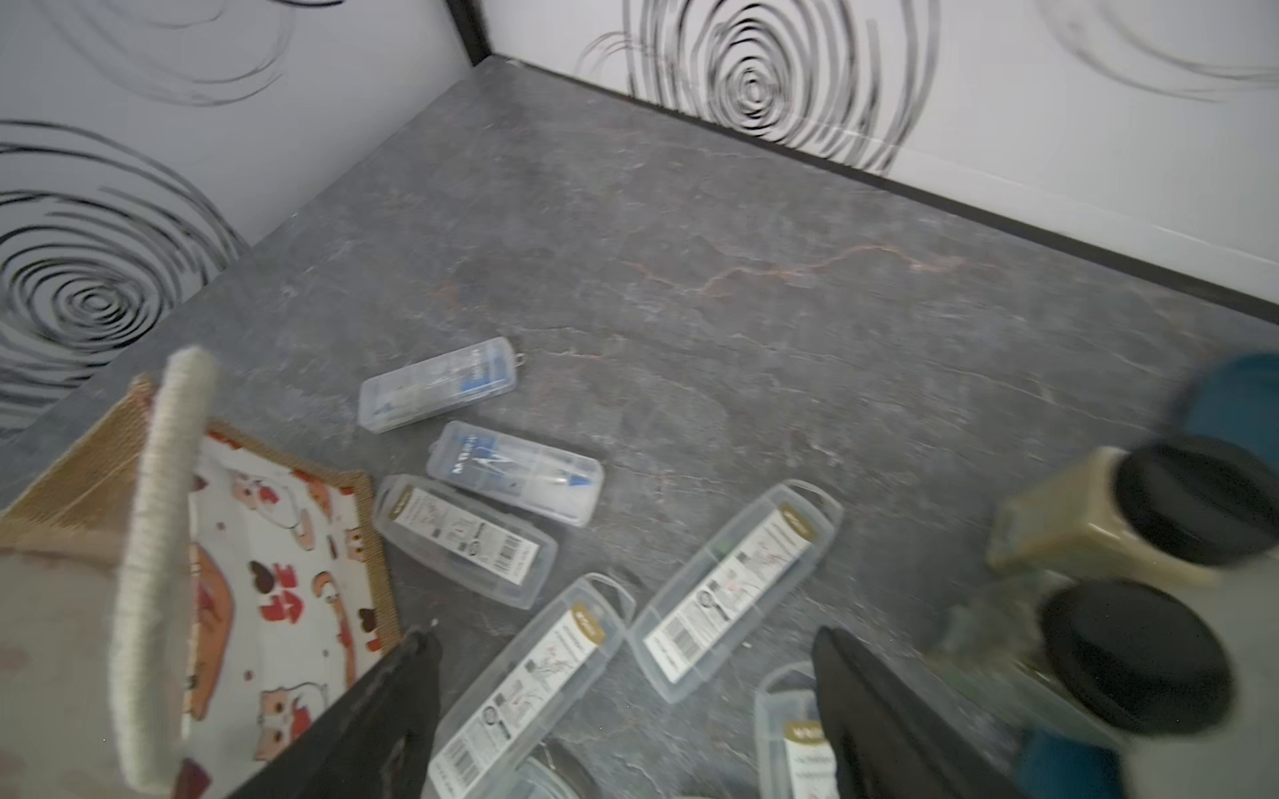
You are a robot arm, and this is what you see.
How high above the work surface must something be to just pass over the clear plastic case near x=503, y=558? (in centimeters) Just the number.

2.1

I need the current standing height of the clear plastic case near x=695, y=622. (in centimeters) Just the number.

1.9

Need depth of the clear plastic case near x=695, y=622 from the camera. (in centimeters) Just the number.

24.5

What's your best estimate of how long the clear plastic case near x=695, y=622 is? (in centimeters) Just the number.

14.4

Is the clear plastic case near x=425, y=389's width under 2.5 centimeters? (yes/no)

no

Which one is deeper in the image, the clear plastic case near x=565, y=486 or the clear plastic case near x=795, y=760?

clear plastic case near x=565, y=486

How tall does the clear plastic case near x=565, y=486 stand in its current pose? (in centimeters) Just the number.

1.8

